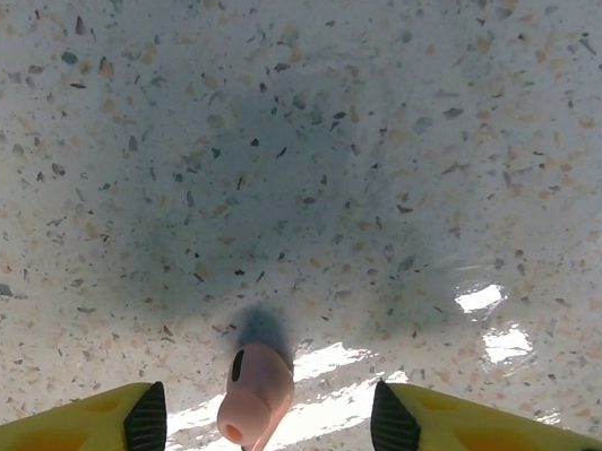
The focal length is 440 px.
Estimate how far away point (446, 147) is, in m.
0.094
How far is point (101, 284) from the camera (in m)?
0.108
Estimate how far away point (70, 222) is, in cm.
10.5
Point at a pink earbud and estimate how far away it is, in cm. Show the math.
Pixel: (256, 402)
Endpoints: (232, 441), (276, 352)
Size in the image = sqrt((276 - 232)**2 + (441 - 352)**2) = 99 px
Actual size ~ 2.3 cm
Distance from the camera = focal length * actual size / size in the image = 440 * 2.3 / 99 = 10.2 cm
